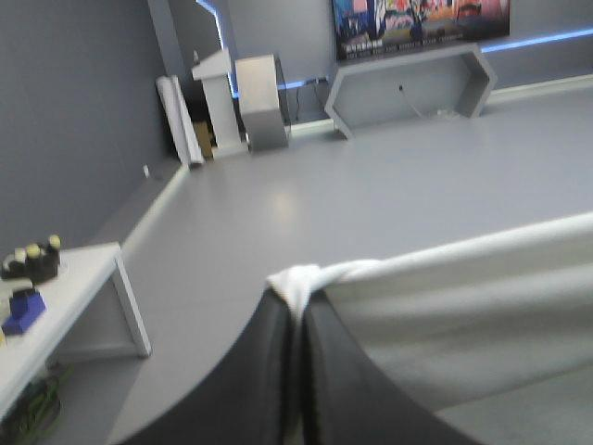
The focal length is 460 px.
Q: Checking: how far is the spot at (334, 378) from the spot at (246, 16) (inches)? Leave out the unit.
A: 132.0
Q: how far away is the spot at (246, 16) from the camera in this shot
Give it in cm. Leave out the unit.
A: 315.6
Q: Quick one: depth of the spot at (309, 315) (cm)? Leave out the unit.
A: 10.0
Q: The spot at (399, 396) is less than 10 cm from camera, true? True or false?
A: true
